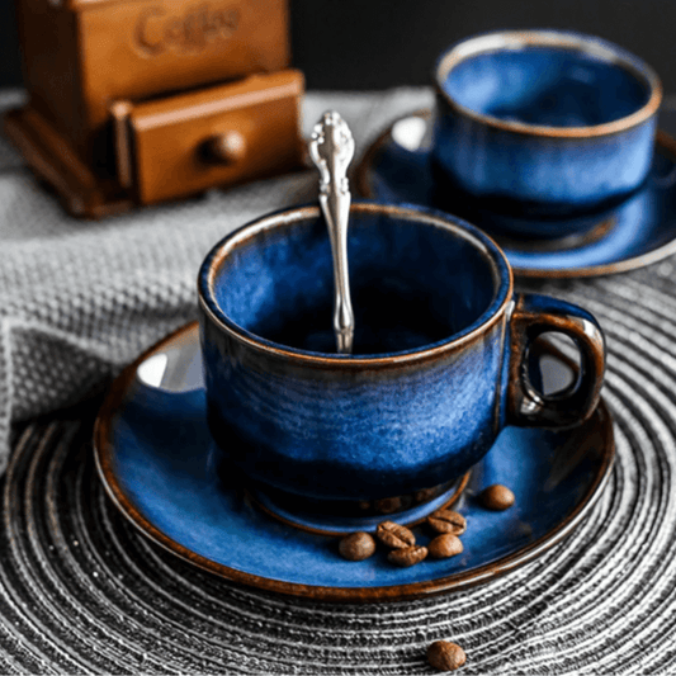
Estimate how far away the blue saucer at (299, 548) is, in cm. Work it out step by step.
Opposite edges: (93, 431), (577, 522)
True size parallel to the image plane ~ 14.6 cm
Size in pixels = sqrt((577 - 93)**2 + (522 - 431)**2) = 492 px
Focal length ~ 1770 px
Distance from the camera = focal length * true size / size in pixels = 1770 * 14.6 / 492 = 52.5 cm
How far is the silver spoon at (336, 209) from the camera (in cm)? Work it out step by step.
Opposite edges: (337, 113), (337, 352)
True size parallel to the image plane ~ 7.2 cm
Size in pixels = 352 - 113 = 239 px
Distance from the camera = focal length * true size / size in pixels = 1770 * 7.2 / 239 = 53.3 cm
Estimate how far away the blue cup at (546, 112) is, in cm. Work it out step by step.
Opposite edges: (433, 124), (657, 122)
True size parallel to the image plane ~ 8.1 cm
Size in pixels = sqrt((657 - 433)**2 + (124 - 122)**2) = 224 px
Distance from the camera = focal length * true size / size in pixels = 1770 * 8.1 / 224 = 64.0 cm
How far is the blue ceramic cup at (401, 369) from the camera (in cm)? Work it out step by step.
Opposite edges: (202, 352), (605, 352)
True size parallel to the image plane ~ 11.6 cm
Size in pixels = 605 - 202 = 403 px
Distance from the camera = focal length * true size / size in pixels = 1770 * 11.6 / 403 = 50.9 cm
